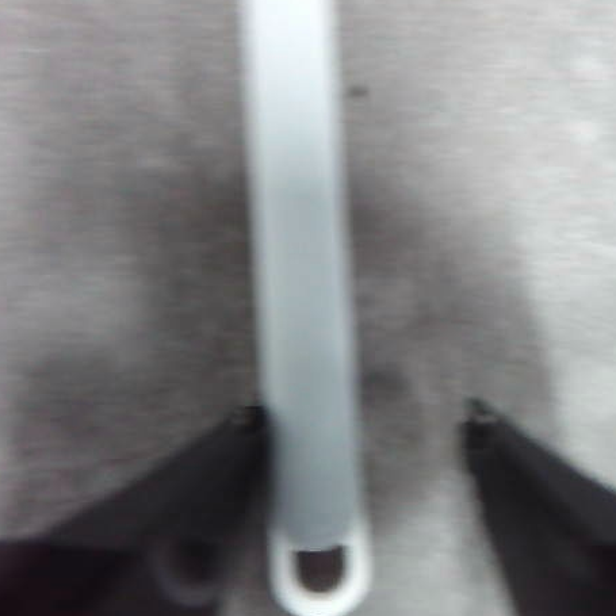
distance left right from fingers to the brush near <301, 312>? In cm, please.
About 1.3 cm to the left.

